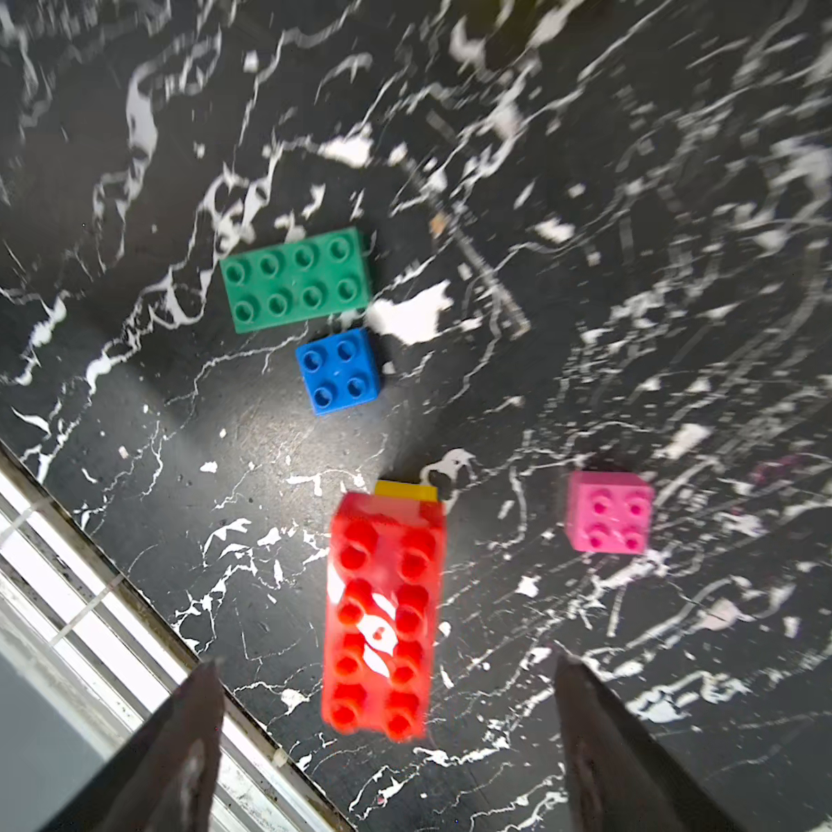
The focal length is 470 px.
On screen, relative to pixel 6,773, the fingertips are higher.
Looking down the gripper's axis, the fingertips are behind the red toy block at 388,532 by 35 millimeters.
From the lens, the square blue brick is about 215 millimeters away.
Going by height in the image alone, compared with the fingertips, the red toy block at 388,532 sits higher.
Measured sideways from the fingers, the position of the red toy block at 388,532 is 3 millimeters left.
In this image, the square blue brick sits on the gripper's left.
